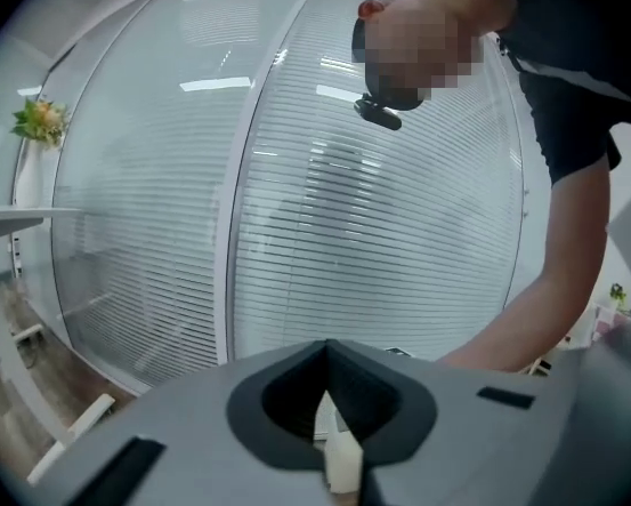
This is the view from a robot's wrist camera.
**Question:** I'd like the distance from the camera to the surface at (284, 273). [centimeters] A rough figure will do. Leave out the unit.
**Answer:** 43

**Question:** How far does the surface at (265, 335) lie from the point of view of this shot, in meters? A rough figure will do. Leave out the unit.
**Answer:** 0.45

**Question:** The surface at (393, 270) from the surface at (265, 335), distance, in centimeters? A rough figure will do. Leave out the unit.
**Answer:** 40

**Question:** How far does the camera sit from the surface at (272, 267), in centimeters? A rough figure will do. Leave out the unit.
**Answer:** 42

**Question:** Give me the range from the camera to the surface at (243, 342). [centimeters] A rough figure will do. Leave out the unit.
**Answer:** 45

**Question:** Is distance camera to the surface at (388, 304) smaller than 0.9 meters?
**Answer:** Yes.

